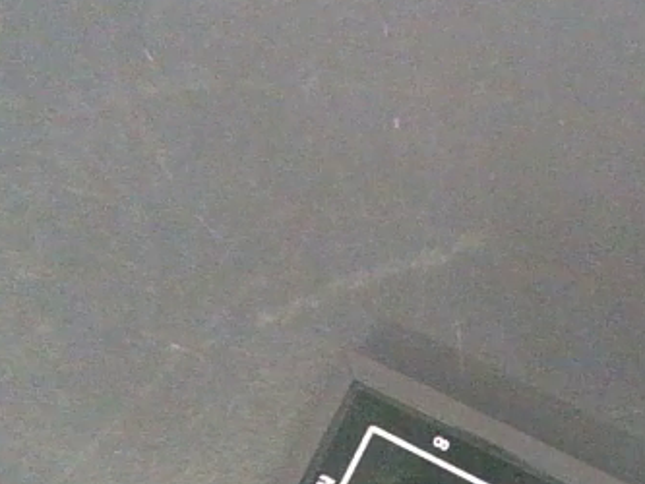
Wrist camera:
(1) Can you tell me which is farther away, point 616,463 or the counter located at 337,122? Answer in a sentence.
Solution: Comparing how far point 616,463 and the counter located at 337,122 are from the camera, the farther is the counter located at 337,122.
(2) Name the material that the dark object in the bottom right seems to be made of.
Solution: possibly plastic or painted wood
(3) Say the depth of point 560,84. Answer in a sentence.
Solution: The picture puts point 560,84 at a depth of 21.1 centimetres.
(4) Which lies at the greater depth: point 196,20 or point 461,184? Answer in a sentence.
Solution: Of the two, point 196,20 and point 461,184, the farther is point 196,20.
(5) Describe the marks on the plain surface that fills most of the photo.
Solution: faint pale scratches and scuffs
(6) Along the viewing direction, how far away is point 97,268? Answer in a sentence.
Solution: The picture puts point 97,268 at a depth of 21.9 centimetres.
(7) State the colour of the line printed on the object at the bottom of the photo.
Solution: The line is white.
